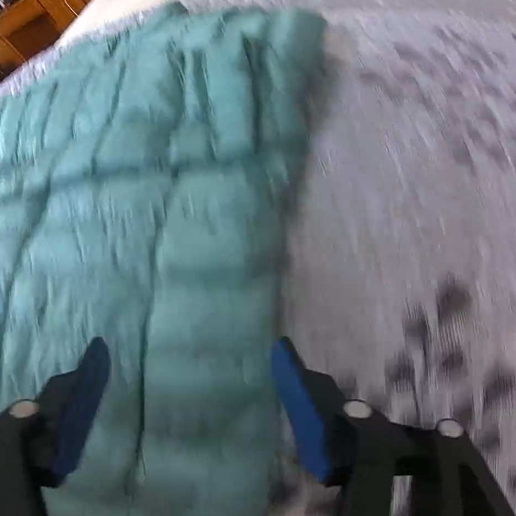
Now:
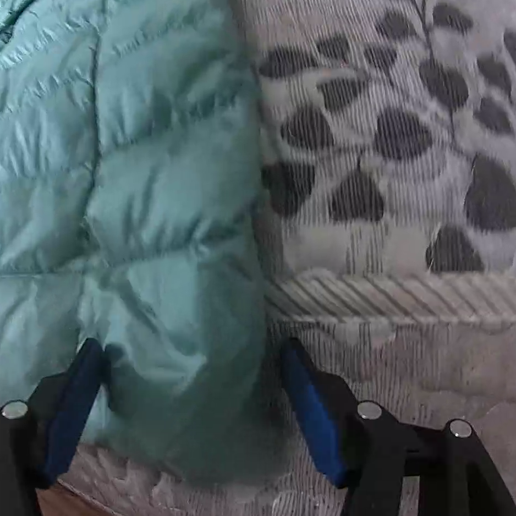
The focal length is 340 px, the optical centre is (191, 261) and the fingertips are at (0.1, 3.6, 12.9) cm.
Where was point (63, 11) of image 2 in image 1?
[107, 237]
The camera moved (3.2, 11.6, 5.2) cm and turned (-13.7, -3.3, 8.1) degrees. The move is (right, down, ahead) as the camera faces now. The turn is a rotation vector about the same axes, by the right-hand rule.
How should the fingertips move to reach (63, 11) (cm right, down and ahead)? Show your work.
In image 1: (107, 237)
Lens distortion: too large to triangulate
Depth by eye: about 18.6 cm
Right of the camera: about -9.4 cm
Down from the camera: about -18.5 cm
From the fingertips = (right, down, depth) - fingertips = (-9.4, -18.5, 18.6) - (0.1, 3.6, 12.9) = (-9.5, -22.1, 5.7) cm
If I closed now, would that point be between the fingertips? no
